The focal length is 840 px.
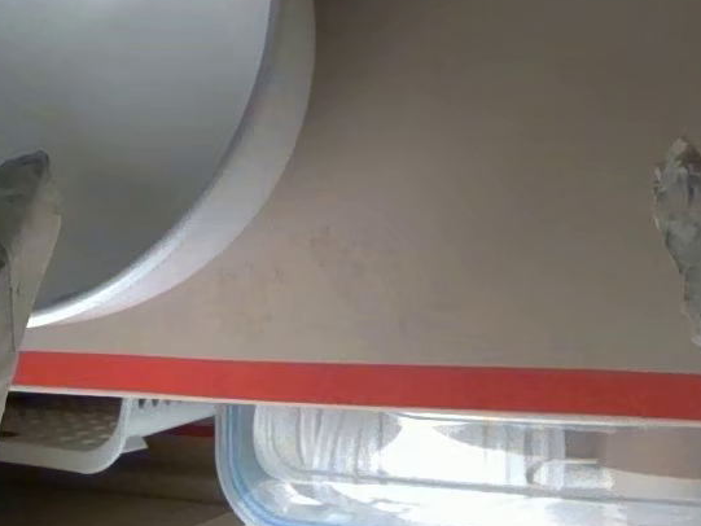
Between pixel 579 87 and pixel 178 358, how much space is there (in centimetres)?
11.5

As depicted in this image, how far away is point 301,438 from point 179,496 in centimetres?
23.3

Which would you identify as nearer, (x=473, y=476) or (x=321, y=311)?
(x=321, y=311)

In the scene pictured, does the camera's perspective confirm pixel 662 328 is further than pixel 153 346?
No

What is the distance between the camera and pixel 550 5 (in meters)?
0.190

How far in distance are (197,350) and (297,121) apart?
0.228ft

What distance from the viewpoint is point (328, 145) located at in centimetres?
20.4

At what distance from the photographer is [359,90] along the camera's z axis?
0.202 metres

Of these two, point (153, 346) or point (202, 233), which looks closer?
point (202, 233)

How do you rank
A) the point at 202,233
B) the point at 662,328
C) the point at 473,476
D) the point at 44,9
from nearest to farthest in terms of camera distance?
the point at 202,233 → the point at 662,328 → the point at 44,9 → the point at 473,476

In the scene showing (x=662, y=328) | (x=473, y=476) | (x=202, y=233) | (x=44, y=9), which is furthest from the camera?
(x=473, y=476)

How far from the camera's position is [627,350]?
17.7 cm

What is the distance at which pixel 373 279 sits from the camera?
0.197 metres

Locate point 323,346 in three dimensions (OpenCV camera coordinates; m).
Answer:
(-0.007, 0.019, 0.198)

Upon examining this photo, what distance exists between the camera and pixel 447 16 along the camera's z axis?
19.7 cm

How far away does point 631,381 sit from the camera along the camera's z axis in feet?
0.575

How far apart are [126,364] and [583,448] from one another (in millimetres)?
229

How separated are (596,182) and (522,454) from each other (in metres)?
0.223

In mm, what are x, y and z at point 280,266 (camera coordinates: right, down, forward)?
(-18, 1, 205)

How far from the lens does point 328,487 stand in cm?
40.5

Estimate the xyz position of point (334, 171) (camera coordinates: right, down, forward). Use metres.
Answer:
(-0.004, -0.022, 0.203)

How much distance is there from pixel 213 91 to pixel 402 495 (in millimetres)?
250

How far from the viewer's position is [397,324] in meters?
0.193
